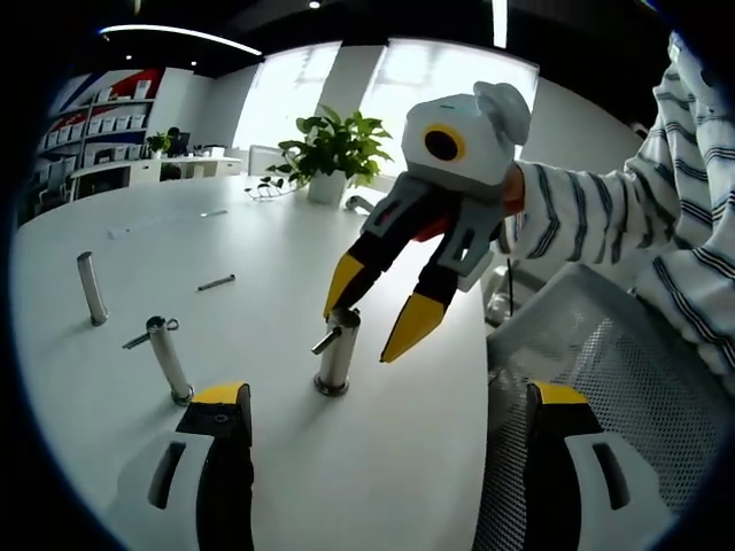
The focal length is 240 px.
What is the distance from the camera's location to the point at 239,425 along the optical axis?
0.07 m

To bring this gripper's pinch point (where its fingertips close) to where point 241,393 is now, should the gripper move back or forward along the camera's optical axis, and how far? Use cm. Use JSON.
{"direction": "back", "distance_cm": 2.9}

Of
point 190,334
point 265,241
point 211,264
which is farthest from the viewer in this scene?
point 265,241

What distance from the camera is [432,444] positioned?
0.14 m

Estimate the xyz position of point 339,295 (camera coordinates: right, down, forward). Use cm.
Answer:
(-3.1, 1.0, 16.4)

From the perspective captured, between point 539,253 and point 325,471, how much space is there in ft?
0.82

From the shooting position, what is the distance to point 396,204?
0.17m

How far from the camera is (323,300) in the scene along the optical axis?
0.903ft

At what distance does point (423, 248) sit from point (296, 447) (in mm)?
568

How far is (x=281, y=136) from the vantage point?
2.76m

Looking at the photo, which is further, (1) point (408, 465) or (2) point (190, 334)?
(2) point (190, 334)

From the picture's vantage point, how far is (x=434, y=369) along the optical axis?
0.730 ft

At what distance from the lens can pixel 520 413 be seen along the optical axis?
7.59 inches

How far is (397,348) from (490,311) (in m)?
1.18

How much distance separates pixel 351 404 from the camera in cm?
16.2

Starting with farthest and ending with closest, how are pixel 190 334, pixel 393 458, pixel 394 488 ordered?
pixel 190 334, pixel 393 458, pixel 394 488

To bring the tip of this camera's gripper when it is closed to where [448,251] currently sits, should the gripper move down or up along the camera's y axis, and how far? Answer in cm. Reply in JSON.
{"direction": "up", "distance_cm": 7.7}

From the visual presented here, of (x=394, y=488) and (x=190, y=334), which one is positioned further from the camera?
(x=190, y=334)

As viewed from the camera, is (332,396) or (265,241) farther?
(265,241)

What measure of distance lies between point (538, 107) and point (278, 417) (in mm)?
2827

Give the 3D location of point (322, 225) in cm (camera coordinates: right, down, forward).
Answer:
(-14.8, -13.2, 55.5)

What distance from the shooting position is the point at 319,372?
167 mm

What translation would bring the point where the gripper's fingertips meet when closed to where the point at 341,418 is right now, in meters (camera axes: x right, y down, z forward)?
(-0.033, 0.036, 0.032)

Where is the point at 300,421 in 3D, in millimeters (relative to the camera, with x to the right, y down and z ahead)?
(-55, 93, 134)

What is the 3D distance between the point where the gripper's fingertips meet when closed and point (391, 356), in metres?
0.03

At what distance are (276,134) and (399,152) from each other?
1929 millimetres

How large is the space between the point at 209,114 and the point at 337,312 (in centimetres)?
572.7
